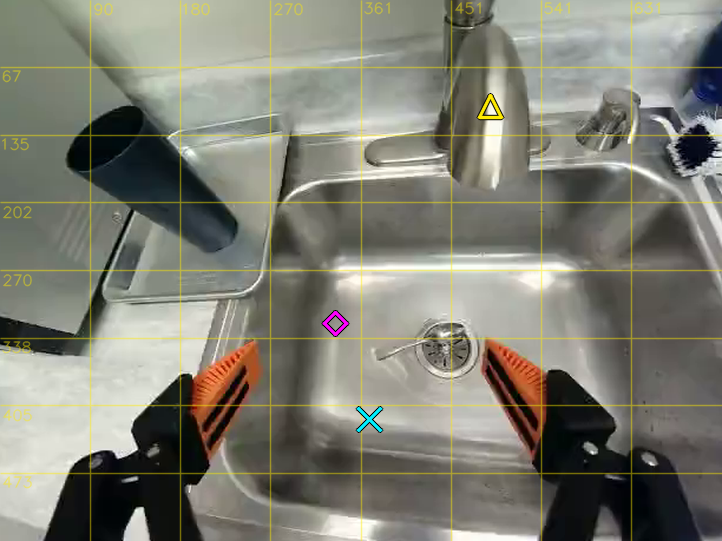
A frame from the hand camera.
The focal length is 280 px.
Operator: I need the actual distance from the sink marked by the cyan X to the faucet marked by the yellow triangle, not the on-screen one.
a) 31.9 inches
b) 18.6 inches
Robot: b
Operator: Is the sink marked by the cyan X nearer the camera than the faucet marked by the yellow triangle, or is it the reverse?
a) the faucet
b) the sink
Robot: a
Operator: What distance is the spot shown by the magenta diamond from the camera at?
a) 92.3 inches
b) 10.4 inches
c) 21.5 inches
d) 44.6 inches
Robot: c
